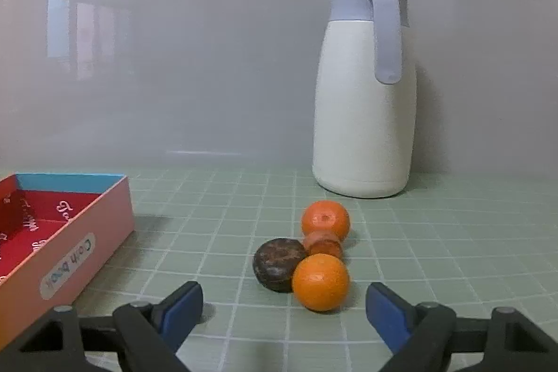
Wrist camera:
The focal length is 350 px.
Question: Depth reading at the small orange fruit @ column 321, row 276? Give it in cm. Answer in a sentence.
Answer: The image puts the small orange fruit @ column 321, row 276 at a depth of 21.1 cm.

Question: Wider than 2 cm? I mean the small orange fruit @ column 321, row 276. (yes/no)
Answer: Yes.

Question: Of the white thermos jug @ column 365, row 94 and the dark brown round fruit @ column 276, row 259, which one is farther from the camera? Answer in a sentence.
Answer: Seen from the camera, of the dark brown round fruit @ column 276, row 259 and the white thermos jug @ column 365, row 94 the further one is the white thermos jug.

